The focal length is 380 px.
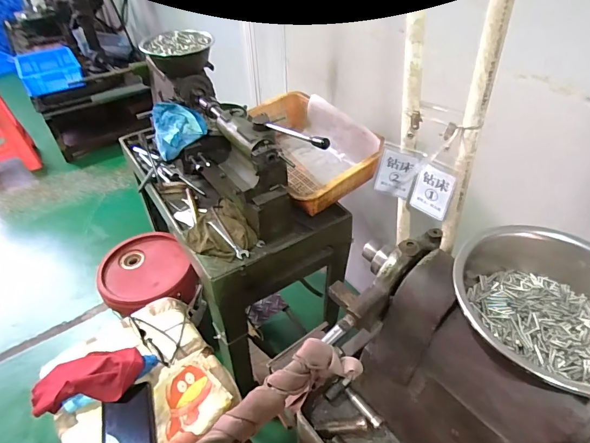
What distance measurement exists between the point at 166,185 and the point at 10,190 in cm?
179.8

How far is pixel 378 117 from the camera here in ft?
3.711

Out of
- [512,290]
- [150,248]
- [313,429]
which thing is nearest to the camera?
[512,290]

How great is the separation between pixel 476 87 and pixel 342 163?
567 mm

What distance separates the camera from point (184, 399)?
0.632m

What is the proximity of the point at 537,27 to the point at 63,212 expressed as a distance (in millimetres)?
1926

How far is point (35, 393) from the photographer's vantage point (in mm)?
635

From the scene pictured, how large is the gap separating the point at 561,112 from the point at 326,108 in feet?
1.835

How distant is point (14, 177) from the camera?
7.423 feet

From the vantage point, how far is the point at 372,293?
0.481 m

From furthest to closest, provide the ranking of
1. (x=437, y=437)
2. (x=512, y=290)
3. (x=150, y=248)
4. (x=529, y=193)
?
(x=150, y=248) > (x=529, y=193) > (x=437, y=437) > (x=512, y=290)

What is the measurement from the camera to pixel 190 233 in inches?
34.00

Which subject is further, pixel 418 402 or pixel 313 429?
pixel 313 429

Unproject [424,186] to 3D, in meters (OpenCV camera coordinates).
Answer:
(0.210, -0.058, 0.624)

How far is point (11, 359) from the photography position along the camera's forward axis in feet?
4.609

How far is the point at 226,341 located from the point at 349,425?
46.2cm

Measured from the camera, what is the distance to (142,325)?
2.405 feet

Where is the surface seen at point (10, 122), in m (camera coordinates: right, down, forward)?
(-1.645, -0.570, 2.215)

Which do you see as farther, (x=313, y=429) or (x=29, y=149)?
(x=29, y=149)

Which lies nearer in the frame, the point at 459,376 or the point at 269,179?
the point at 459,376

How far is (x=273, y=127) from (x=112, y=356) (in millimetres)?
510

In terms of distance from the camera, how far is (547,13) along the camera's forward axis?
0.639 meters

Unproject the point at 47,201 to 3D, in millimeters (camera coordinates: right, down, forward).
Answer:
(-1246, -102, 1931)
